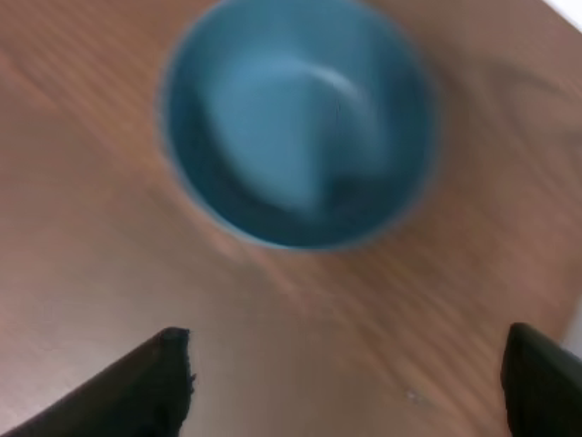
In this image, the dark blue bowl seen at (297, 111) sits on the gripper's left.
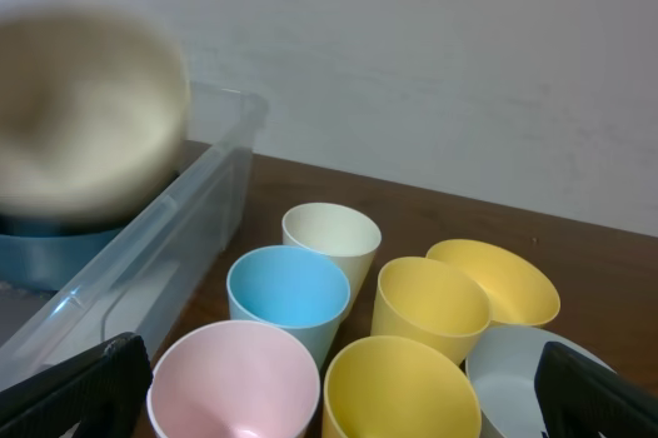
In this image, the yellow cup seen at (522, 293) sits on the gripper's right.
